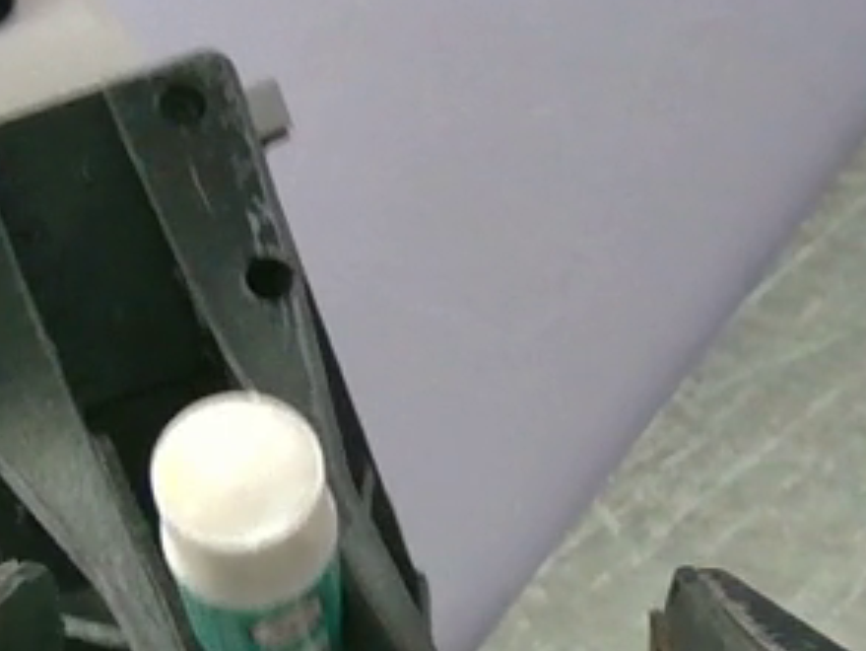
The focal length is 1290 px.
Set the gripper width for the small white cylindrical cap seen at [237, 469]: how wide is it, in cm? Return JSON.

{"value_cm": 1.7}

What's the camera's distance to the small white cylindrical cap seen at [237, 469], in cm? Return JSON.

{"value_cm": 13.5}

